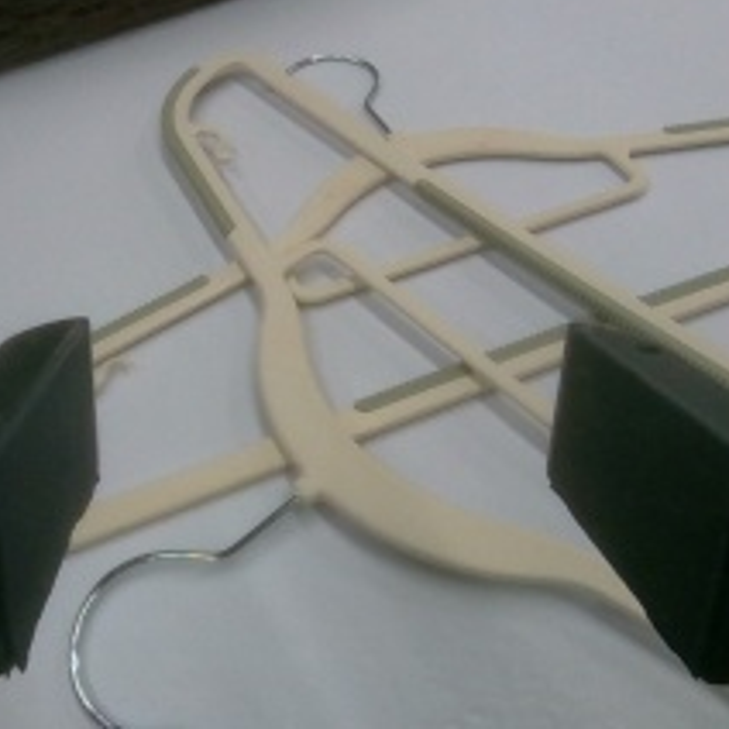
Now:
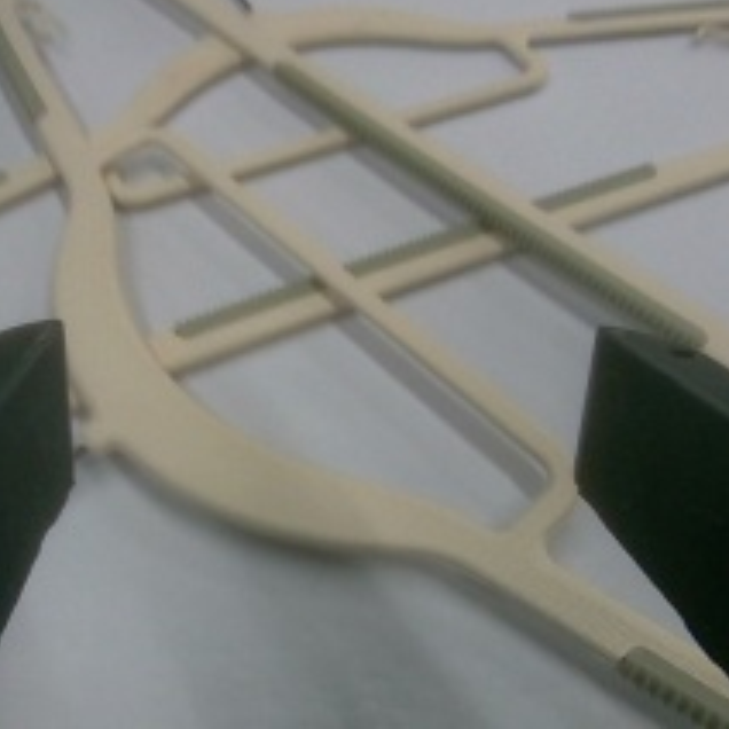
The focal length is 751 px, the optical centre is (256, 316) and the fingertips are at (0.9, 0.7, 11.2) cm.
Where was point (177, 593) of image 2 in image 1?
[375, 612]
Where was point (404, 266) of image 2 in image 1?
[534, 353]
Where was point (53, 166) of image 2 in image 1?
[244, 271]
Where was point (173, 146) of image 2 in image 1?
[337, 253]
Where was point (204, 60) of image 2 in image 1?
[355, 177]
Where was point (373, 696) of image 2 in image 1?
[531, 693]
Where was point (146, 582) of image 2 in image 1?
[351, 603]
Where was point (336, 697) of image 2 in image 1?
[502, 693]
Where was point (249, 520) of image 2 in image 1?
[424, 554]
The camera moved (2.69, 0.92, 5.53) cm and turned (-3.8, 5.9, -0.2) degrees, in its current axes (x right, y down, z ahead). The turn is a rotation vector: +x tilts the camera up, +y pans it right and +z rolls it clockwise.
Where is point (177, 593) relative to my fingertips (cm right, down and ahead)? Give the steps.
Same point in image 1: (375, 612)
Lens distortion: small
Corrected for the turn = (375, 612) rotated by (3.8, -5.9, 0.2) degrees = (294, 553)
Parallax in x = 294 - 177 = 117 px
Pixels from centre = 294 - 256 = 38 px
Depth = (focal length × move right - pixels from centre × move ahead) / parallax = (751 × 2.69 - 38 × 5.53) / 117 = (2020.19 - 210.14) / 117 = 1810.05 / 117 = 15.5 cm
Right of the camera = (x - centre x) × depth / focal length = (177 - 256) × 15.5 / 751 = -1.6 cm
Down from the camera = (y - centre y) × depth / focal length = (593 - 316) × 15.5 / 751 = 5.7 cm
Offset = (right, down, depth) - fingertips = (-1.6, 5.7, 15.5) - (0.9, 0.7, 11.2) = (-2.5, 5.0, 4.3) cm
Is that point where the fingertips would close? no
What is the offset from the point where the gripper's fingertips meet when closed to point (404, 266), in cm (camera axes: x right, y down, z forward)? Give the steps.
Same point in image 1: (534, 353)
Lens distortion: small
Corrected for the turn = (534, 353) rotated by (3.8, -5.9, 0.2) degrees = (449, 304)
Parallax in x = 449 - 404 = 45 px
Pixels from centre = 449 - 256 = 193 px
Depth = (focal length × move right - pixels from centre × move ahead) / parallax = (751 × 2.69 - 193 × 5.53) / 45 = (2020.19 - 1067.29) / 45 = 952.9 / 45 = 21.2 cm
Right of the camera = (x - centre x) × depth / focal length = (404 - 256) × 21.2 / 751 = 4.2 cm
Down from the camera = (y - centre y) × depth / focal length = (266 - 316) × 21.2 / 751 = -1.4 cm
Offset = (right, down, depth) - fingertips = (4.2, -1.4, 21.2) - (0.9, 0.7, 11.2) = (3.3, -2.1, 10.0) cm
Is that point where the fingertips would close? no
